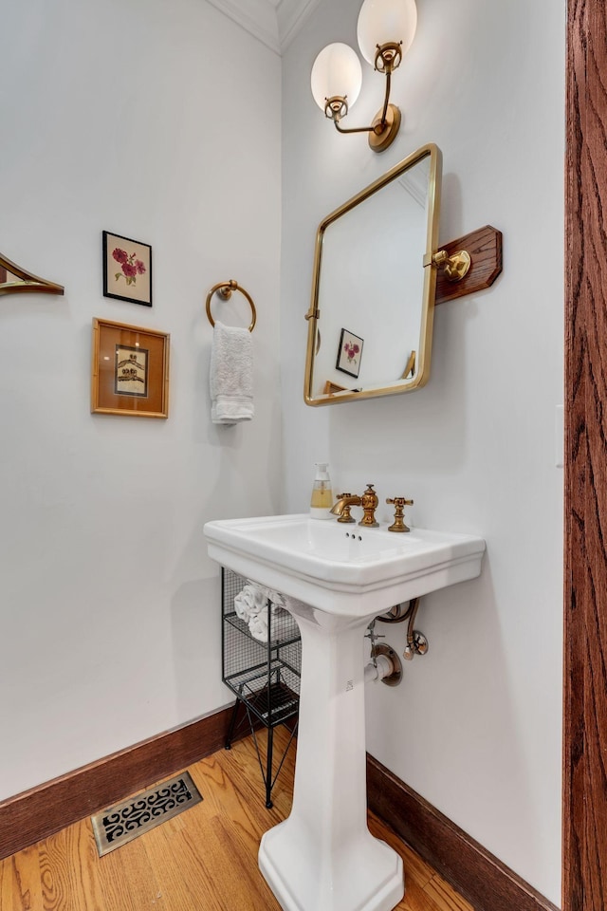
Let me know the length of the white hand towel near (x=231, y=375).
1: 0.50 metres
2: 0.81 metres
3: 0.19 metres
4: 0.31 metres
4
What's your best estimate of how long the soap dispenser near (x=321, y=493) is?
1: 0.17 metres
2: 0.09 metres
1
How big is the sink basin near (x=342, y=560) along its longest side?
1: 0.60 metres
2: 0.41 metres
1
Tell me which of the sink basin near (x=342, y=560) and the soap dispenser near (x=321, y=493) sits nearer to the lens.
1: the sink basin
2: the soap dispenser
1
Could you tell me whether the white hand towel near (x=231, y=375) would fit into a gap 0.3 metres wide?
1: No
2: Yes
2
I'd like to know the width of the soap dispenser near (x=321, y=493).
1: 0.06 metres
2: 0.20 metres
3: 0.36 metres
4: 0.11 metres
1
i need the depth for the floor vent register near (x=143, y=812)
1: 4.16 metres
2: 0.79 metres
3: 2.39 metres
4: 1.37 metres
4
